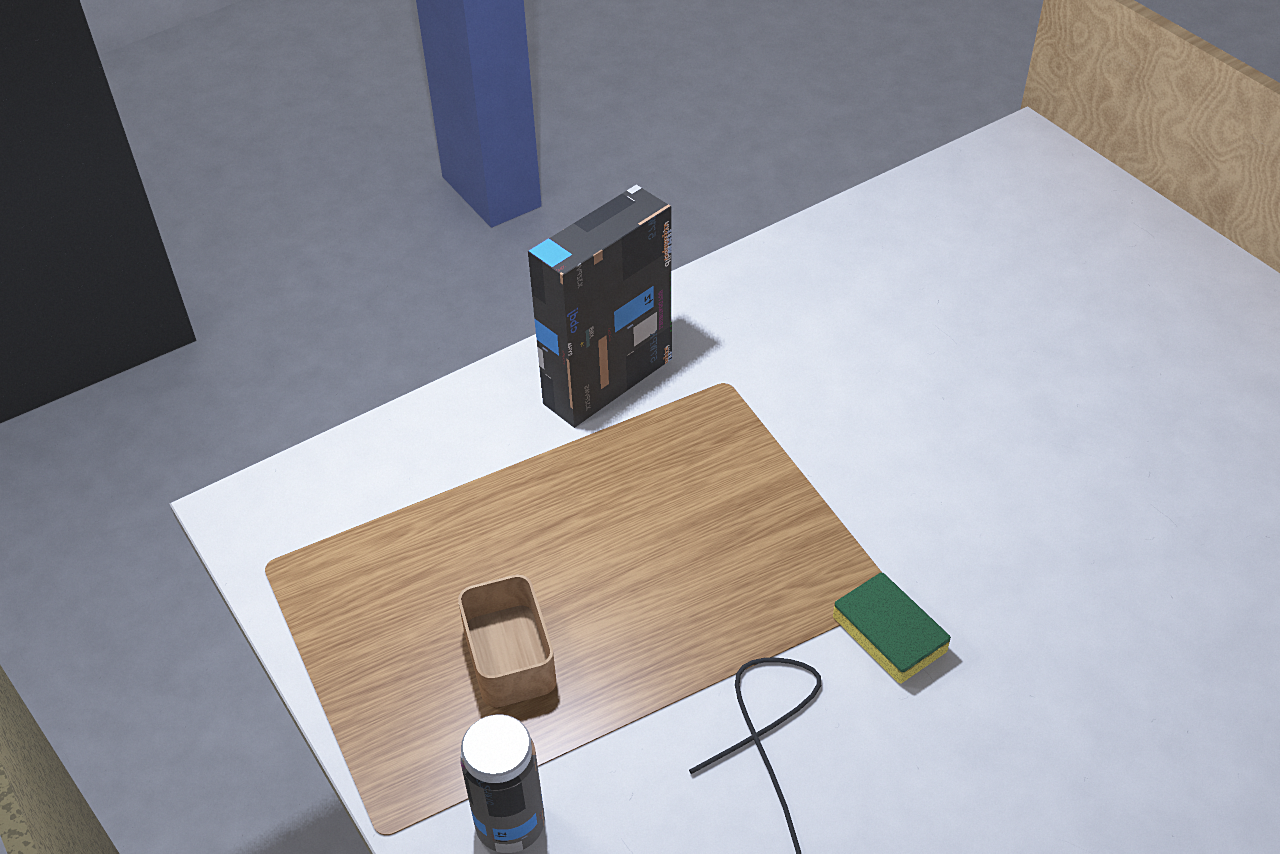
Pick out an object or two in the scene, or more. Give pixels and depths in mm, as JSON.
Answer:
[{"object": "box", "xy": [603, 303], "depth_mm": 1553}, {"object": "sponge", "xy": [891, 627], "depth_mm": 1415}]

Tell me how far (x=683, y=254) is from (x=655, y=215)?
171.8cm

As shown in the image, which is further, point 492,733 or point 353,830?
point 353,830

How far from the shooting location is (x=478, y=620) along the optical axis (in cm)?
145.8

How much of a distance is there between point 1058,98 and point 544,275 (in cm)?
91.0

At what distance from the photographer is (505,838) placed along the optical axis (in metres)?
1.262

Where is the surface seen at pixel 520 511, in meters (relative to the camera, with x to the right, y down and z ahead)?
(-0.132, 0.093, 1.559)

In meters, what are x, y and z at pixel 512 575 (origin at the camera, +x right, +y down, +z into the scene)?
(-0.129, 0.151, 1.435)

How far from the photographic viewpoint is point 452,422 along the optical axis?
1656mm

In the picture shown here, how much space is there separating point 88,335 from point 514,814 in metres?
2.030

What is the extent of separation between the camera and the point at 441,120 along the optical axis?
3.287 metres

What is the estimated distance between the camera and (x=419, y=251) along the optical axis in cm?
326.8

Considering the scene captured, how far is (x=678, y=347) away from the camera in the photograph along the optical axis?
5.690 ft

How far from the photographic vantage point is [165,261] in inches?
114.26

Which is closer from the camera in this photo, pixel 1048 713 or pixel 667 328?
pixel 1048 713

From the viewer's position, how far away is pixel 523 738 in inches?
47.55

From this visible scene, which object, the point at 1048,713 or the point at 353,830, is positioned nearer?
the point at 1048,713

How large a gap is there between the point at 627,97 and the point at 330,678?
2527 mm
